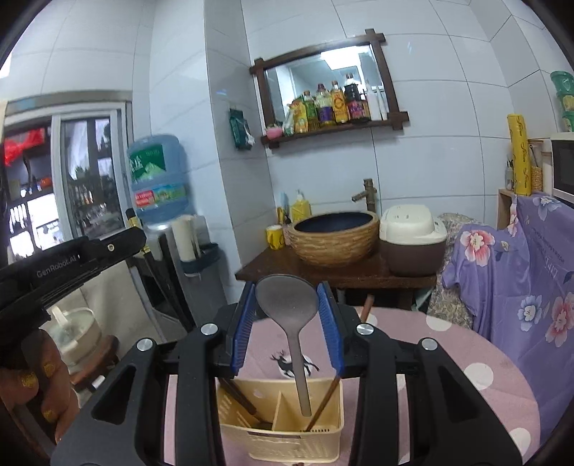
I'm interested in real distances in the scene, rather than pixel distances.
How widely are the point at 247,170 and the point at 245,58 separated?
0.740 m

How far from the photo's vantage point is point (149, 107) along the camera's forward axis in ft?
3.194

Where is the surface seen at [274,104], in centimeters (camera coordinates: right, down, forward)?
(-6.5, -72.8, 111.0)

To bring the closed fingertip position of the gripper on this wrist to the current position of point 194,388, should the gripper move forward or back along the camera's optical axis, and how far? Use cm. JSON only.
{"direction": "back", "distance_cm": 8.3}

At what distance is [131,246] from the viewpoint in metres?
0.129

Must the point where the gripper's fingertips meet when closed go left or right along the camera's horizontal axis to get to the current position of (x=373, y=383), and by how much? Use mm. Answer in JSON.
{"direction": "right", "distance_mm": 24}

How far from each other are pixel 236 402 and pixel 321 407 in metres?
0.106

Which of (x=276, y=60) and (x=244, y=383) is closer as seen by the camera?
(x=244, y=383)

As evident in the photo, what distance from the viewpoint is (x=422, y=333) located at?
38.9 cm

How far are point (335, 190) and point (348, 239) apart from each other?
0.453 metres

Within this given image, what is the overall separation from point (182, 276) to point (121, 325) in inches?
18.92

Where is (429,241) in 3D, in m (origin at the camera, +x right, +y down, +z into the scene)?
(0.420, 0.027, 0.546)

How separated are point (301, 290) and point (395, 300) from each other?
0.740m

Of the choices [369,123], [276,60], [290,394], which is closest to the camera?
[290,394]

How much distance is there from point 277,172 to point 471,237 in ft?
3.334

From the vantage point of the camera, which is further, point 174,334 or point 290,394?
point 174,334

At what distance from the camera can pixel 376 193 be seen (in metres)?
1.033

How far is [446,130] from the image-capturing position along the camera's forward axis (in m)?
0.777

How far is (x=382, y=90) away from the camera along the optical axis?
84.2 cm

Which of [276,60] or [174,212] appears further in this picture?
[276,60]

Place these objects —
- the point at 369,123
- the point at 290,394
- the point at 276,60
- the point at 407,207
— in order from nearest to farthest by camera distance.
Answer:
the point at 290,394
the point at 407,207
the point at 369,123
the point at 276,60

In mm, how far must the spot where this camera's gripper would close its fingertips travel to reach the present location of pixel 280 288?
6

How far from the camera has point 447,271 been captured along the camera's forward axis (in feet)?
1.884

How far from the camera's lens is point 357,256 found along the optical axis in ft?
2.566

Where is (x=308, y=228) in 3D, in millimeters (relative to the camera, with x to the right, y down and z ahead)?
(101, -14, 1015)

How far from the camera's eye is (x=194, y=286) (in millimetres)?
917

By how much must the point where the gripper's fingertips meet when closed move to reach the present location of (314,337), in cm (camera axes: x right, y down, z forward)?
(6.6, 21.3, 34.5)
